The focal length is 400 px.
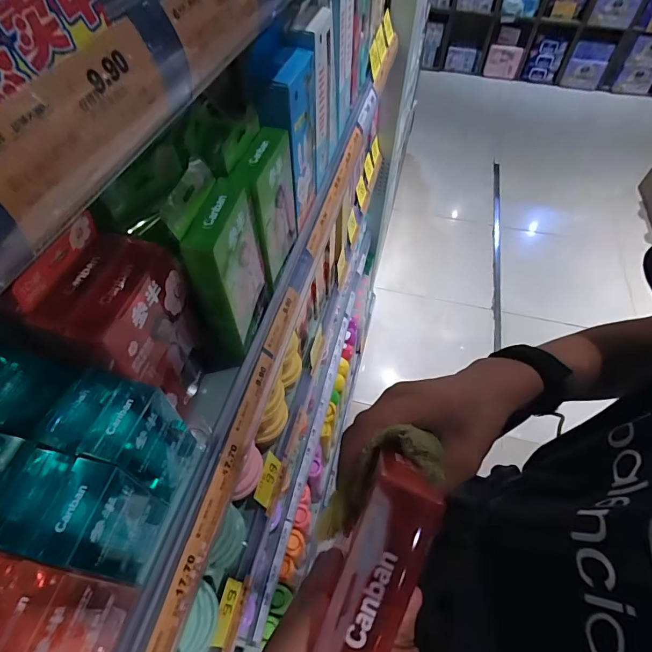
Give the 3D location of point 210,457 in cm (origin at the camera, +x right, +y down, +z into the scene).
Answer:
(-10.1, 11.5, 35.3)

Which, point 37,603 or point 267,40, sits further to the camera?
point 267,40

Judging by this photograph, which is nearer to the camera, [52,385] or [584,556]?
[584,556]

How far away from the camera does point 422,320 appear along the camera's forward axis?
187.6 centimetres

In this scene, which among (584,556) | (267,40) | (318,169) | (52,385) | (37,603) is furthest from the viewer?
(318,169)

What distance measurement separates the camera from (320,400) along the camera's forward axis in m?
1.046

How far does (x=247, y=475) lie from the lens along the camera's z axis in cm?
56.7

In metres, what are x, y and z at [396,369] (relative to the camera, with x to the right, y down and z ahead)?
(0.315, 0.193, 1.804)

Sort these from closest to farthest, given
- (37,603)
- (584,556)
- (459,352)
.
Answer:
(37,603), (584,556), (459,352)

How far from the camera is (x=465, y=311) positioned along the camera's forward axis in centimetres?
188.4

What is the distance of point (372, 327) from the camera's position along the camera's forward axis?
6.004 ft

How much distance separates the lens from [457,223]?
7.195 feet

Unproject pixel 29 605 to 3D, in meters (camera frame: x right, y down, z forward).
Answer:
(-0.146, 0.138, 0.200)

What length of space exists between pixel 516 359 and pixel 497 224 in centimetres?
210.7

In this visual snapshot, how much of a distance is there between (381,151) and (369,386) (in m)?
0.952

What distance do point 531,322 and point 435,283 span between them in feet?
1.628

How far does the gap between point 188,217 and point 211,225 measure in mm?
17

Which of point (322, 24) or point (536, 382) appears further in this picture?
point (322, 24)

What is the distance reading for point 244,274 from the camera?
1.173 feet

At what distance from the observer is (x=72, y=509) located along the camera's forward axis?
224 millimetres

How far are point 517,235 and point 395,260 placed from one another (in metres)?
0.760

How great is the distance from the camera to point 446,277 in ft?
7.048

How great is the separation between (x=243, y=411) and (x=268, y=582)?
0.610 metres
